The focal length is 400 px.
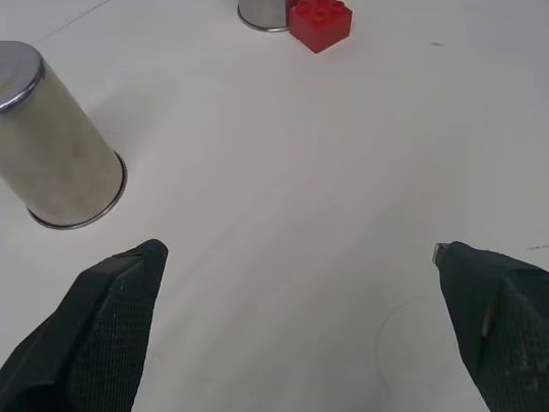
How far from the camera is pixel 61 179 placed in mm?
199

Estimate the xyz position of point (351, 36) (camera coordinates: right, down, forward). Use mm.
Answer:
(55, -121, 291)

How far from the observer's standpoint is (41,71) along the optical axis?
169 mm

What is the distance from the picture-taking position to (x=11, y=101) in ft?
0.529

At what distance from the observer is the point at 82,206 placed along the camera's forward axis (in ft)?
0.716

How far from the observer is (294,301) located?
7.61 inches

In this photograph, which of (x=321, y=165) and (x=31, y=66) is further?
(x=321, y=165)

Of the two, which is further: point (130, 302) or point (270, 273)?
point (270, 273)

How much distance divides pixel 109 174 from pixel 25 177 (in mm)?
42

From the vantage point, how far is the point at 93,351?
61mm

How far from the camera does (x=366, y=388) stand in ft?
0.549

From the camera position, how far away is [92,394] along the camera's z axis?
0.199ft

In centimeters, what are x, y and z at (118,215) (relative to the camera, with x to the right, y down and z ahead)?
(-9.0, 0.5, 23.1)

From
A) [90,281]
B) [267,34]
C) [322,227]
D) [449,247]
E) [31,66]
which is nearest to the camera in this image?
[90,281]

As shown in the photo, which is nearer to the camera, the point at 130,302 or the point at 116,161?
the point at 130,302

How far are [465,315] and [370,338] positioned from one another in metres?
0.102

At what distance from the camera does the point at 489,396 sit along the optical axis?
0.250 feet

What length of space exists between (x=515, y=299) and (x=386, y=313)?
4.72 inches

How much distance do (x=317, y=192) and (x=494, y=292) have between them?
0.506 ft

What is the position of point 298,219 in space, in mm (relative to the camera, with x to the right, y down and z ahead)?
(13, 7, 218)

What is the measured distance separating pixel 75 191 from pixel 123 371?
0.161 meters

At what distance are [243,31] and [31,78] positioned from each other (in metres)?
0.176

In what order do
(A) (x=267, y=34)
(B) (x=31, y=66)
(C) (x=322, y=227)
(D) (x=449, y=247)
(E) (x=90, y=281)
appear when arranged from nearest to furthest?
(E) (x=90, y=281) → (D) (x=449, y=247) → (B) (x=31, y=66) → (C) (x=322, y=227) → (A) (x=267, y=34)
